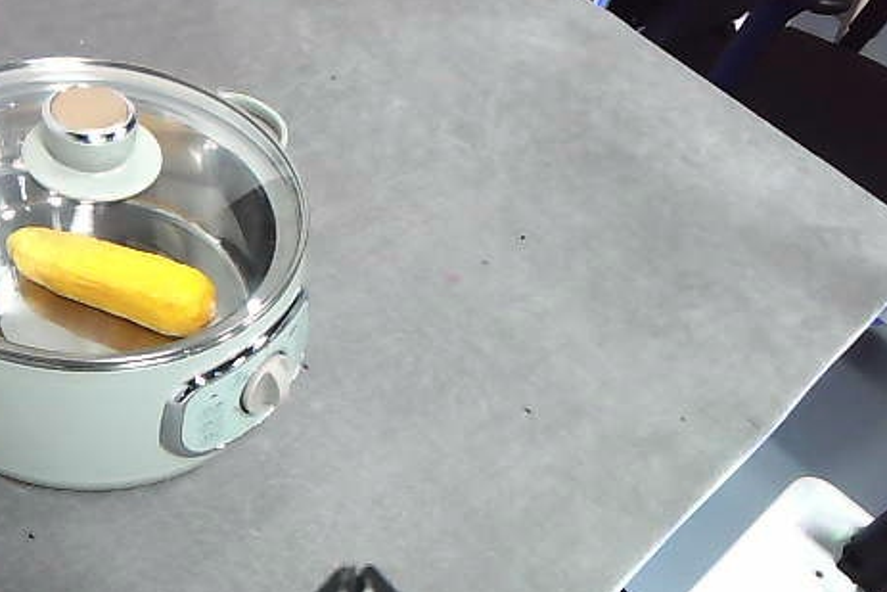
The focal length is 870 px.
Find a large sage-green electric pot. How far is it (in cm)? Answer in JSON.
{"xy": [75, 410], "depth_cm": 44.3}
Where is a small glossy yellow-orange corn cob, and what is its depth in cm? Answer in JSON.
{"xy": [113, 278], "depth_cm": 52.5}
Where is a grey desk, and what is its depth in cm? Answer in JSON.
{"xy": [533, 326], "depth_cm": 68.5}
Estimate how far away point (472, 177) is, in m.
0.771
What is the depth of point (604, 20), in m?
0.964
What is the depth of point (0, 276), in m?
0.555
